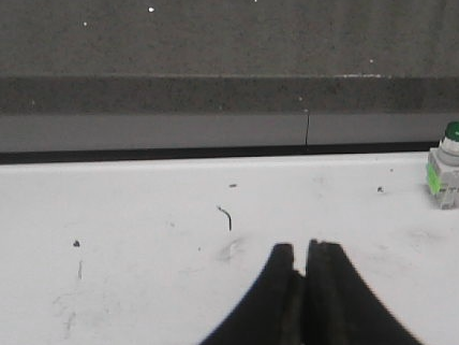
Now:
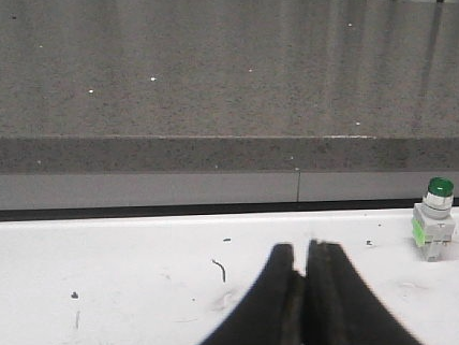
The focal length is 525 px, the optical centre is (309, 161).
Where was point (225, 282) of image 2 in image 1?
[231, 230]
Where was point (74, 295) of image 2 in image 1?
[76, 243]
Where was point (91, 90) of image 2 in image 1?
[85, 23]
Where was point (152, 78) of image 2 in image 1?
[150, 9]
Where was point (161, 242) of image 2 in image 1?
[164, 187]
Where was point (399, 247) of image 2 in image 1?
[412, 194]
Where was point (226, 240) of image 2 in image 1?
[232, 186]
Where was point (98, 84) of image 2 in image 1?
[92, 15]
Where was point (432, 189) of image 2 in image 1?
[450, 134]
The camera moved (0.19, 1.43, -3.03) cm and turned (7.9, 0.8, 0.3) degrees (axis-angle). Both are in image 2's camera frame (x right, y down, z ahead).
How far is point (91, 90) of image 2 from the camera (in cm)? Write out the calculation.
Match in image 1: (85, 23)
Lens distortion: small
Without the rotation = (85, 23) rotated by (-7.9, -0.8, -0.3) degrees = (82, 99)
Disparity in x = 82 - 91 = -9 px, too small to triangulate
Estimated depth: about 60.1 cm
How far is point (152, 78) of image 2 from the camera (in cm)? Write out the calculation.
Match in image 1: (150, 9)
Lens distortion: small
Without the rotation = (150, 9) rotated by (-7.9, -0.8, -0.3) degrees = (146, 85)
Disparity in y = 85 - 78 = 7 px, too small to triangulate
Estimated depth: about 64.8 cm
